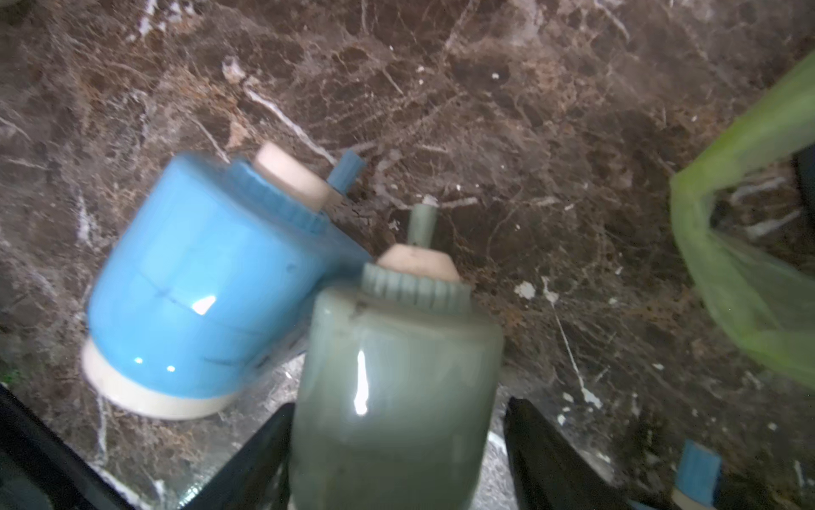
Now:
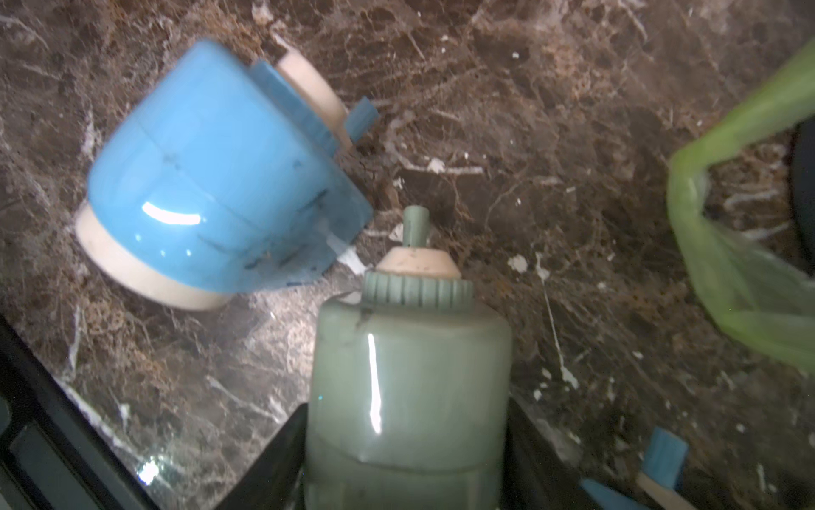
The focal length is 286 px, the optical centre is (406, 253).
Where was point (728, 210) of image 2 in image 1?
[735, 205]
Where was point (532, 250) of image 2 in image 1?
[538, 274]
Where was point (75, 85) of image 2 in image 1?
[61, 172]
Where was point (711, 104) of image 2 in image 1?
[705, 97]
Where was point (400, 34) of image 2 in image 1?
[375, 72]
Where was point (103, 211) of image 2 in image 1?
[107, 349]
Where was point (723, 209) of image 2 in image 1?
[729, 205]
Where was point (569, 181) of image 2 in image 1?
[566, 198]
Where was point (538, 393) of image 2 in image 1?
[561, 417]
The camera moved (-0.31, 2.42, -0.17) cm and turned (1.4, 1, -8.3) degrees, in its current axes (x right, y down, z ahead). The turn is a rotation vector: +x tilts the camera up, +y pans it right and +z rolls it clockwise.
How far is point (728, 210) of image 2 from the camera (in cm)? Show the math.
Same point in image 1: (735, 205)
Lens distortion: small
Without the rotation = (735, 205) rotated by (-1.4, -1, 8.3) degrees = (726, 260)
Disparity in y = 260 - 210 = 50 px
Pixels from centre = 260 - 253 = 7 px
Depth = (focal length * move down - pixels from centre * move ahead) / disparity = (286 * 2.42 - 7 * (-0.17)) / 50 = (692.12 - (-1.19)) / 50 = 693.31 / 50 = 13.9 cm
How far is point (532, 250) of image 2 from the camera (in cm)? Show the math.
Same point in image 1: (538, 274)
Lens distortion: small
Without the rotation = (538, 274) rotated by (-1.4, -1, 8.3) degrees = (527, 299)
Disparity in y = 299 - 250 = 49 px
Pixels from centre = 299 - 253 = 46 px
Depth = (focal length * move down - pixels from centre * move ahead) / disparity = (286 * 2.42 - 46 * (-0.17)) / 49 = (692.12 - (-7.82)) / 49 = 699.94 / 49 = 14.3 cm
